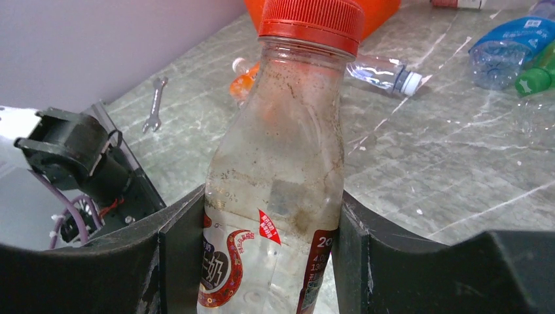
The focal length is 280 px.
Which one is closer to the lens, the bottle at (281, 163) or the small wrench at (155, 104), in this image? The bottle.
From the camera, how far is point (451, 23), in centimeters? 50.4 centimeters.
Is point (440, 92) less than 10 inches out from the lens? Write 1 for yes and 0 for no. 0
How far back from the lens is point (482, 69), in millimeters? 381 millimeters.
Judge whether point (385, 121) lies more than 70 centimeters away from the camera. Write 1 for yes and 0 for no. 0
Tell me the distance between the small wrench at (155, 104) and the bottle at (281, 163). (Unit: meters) 0.555 meters.
